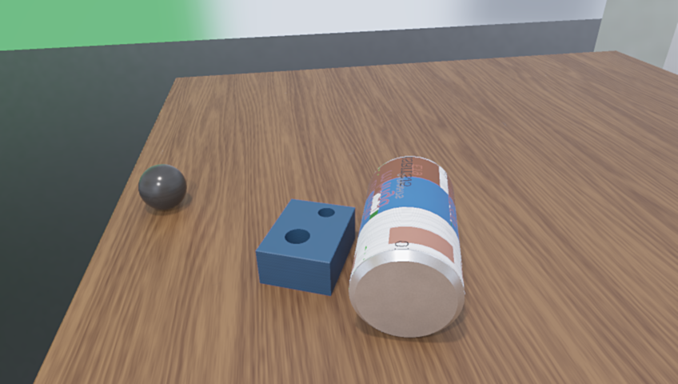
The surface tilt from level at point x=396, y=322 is 90°.
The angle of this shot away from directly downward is 59°.
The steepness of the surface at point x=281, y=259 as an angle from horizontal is 89°.
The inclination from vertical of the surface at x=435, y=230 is 63°.
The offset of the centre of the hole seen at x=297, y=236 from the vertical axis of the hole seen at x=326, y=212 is 0.04 m.
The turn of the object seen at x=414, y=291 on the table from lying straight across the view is 81°.
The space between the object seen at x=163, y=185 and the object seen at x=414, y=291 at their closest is 0.16 m.
